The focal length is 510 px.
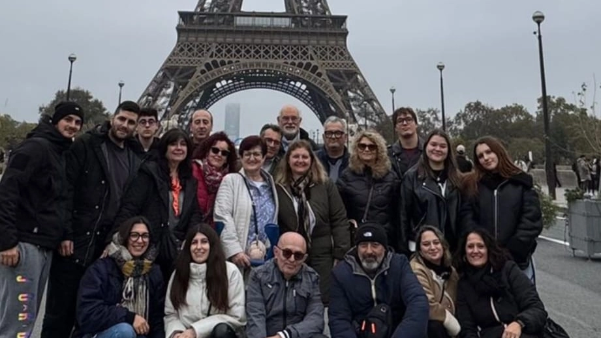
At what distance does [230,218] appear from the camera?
407 centimetres

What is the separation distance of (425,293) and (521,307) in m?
0.70

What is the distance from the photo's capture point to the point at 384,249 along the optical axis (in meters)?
3.74

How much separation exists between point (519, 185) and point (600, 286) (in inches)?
147

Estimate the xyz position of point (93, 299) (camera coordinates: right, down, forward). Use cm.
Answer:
(-150, 94, 367)

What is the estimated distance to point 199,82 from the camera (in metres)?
33.1

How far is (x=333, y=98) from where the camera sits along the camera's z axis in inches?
1296

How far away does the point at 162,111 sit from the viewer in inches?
1293

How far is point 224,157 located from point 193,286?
118 centimetres

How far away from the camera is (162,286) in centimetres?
393

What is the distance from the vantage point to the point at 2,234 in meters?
3.47

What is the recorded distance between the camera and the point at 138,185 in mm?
4117

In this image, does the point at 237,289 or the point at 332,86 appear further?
the point at 332,86

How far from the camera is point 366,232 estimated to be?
3695mm

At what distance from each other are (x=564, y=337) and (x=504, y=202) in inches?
44.0

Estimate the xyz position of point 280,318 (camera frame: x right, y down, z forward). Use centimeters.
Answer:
(-15, 112, 379)

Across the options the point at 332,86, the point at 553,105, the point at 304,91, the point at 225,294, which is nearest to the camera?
the point at 225,294

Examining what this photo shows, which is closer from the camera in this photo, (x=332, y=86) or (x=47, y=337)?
(x=47, y=337)

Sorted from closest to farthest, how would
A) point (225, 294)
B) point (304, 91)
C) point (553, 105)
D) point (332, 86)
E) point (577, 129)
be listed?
point (225, 294) → point (577, 129) → point (332, 86) → point (304, 91) → point (553, 105)

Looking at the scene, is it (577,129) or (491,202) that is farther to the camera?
(577,129)

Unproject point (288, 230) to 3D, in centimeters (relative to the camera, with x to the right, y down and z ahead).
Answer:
(-10, 51, 421)

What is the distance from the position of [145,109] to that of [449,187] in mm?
2828

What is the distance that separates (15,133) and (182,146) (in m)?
42.0
